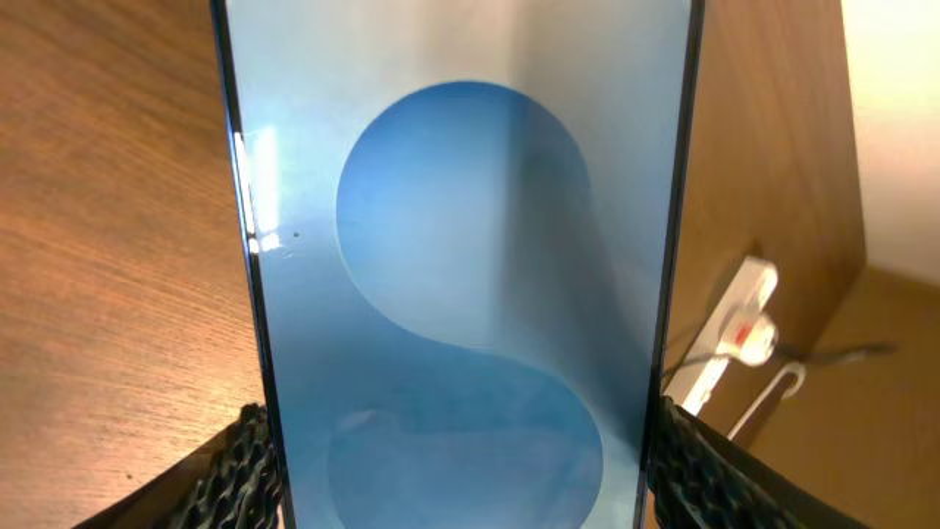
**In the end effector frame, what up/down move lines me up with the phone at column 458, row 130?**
up: 0.058 meters

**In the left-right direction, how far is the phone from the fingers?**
left: 0.001 meters

